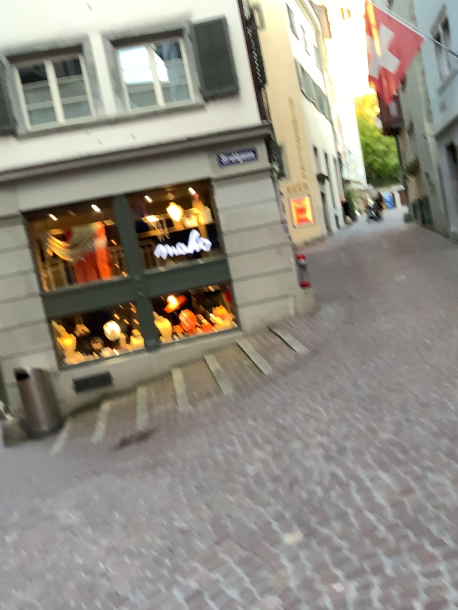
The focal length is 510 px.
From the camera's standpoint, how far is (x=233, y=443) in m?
4.78

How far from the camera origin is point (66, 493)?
15.6ft

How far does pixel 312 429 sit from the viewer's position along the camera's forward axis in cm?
444

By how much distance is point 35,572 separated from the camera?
3.42m

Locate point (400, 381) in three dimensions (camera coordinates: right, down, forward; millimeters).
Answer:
(1666, 800, 4926)

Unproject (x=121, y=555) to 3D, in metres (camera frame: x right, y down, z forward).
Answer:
(-0.67, 1.63, 3.25)

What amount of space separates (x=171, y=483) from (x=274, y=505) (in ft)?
4.11

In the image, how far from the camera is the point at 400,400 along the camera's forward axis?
445cm

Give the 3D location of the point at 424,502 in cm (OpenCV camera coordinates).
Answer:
(106, 110, 275)

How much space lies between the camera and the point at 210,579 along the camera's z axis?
266 cm

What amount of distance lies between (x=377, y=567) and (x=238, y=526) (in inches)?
39.9

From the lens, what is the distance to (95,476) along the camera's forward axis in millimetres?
4969

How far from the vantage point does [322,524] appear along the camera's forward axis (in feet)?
9.39

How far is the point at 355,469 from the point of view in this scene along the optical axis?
11.2 feet
